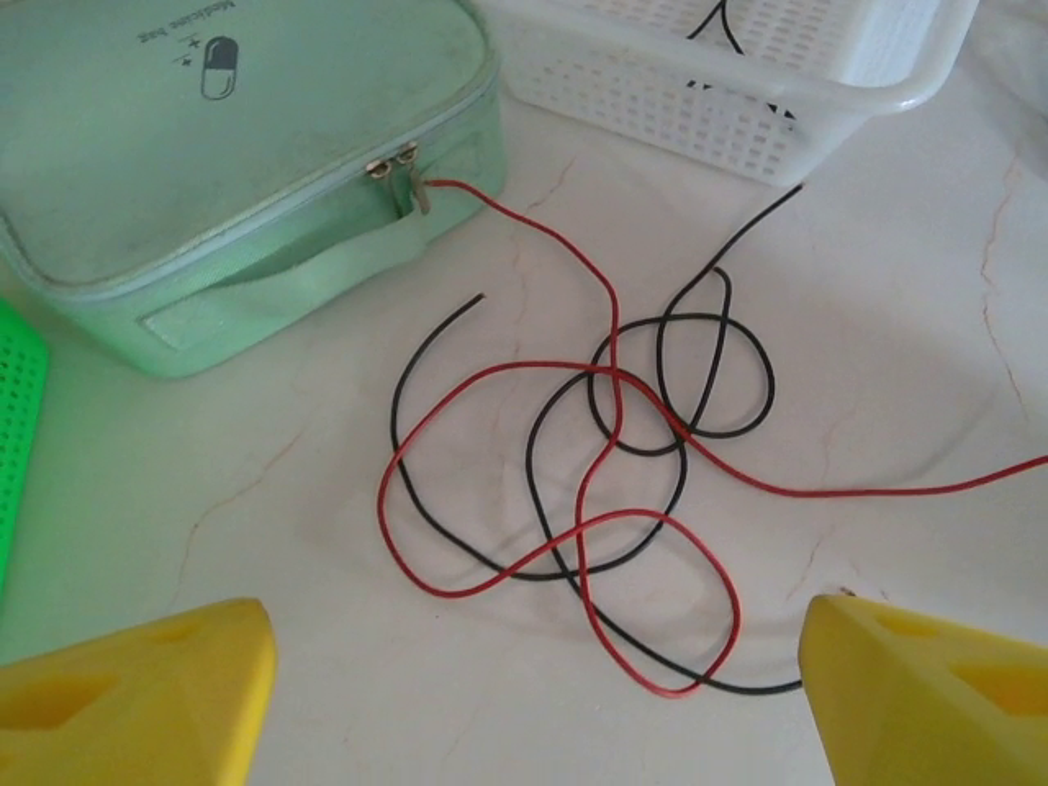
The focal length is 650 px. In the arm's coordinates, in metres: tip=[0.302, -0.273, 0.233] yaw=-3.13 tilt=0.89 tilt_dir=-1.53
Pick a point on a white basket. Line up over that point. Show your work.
White basket: at (711, 99)
Where the gripper would land: (550, 673)
Offset right in the picture ≈ 0.088 m
Offset up in the picture ≈ 0.265 m
Picture right, in the arm's axes = (cos(yaw), sin(yaw)) = (cos(-3.13), sin(-3.13)) = (-1.000, -0.012)
Picture up, in the arm's axes = (-sin(yaw), cos(yaw)) = (0.012, -1.000)
Move = offset right · picture right + offset up · picture up = 0.088 · (-1.000, -0.012) + 0.265 · (0.012, -1.000) = (-0.085, -0.266) m
New position = tip + move = (0.302, -0.273) + (-0.085, -0.266) = (0.217, -0.539) m
Distance to move = √((-0.085)² + (-0.266)²) = 0.279 m
Lined up before moving (within 0.02 m)? 0.279 ≥ 0.02, so no
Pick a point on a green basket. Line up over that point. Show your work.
Green basket: at (23, 351)
Where the gripper would land: (550, 673)
Offset right in the picture ≈ -0.267 m
Offset up in the picture ≈ 0.151 m
Picture right, in the arm's axes = (cos(yaw), sin(yaw)) = (cos(-3.13), sin(-3.13)) = (-1.000, -0.012)
Picture up, in the arm's axes = (-sin(yaw), cos(yaw)) = (0.012, -1.000)
Move = offset right · picture right + offset up · picture up = -0.267 · (-1.000, -0.012) + 0.151 · (0.012, -1.000) = (0.269, -0.148) m
New position = tip + move = (0.302, -0.273) + (0.269, -0.148) = (0.571, -0.421) m
Distance to move = √(0.269² + (-0.148)²) = 0.307 m
Lined up before moving (within 0.02 m)? 0.307 ≥ 0.02, so no
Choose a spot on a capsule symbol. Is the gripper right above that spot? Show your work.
Capsule symbol: at (220, 49)
Where the gripper would land: (550, 673)
Offset right in the picture ≈ -0.164 m
Offset up in the picture ≈ 0.293 m
Picture right, in the arm's axes = (cos(yaw), sin(yaw)) = (cos(-3.13), sin(-3.13)) = (-1.000, -0.012)
Picture up, in the arm's axes = (-sin(yaw), cos(yaw)) = (0.012, -1.000)
Move = offset right · picture right + offset up · picture up = -0.164 · (-1.000, -0.012) + 0.293 · (0.012, -1.000) = (0.168, -0.291) m
New position = tip + move = (0.302, -0.273) + (0.168, -0.291) = (0.470, -0.564) m
Distance to move = √(0.168² + (-0.291)²) = 0.336 m
Lined up (within 0.02 m)? 0.336 ≥ 0.02, so no
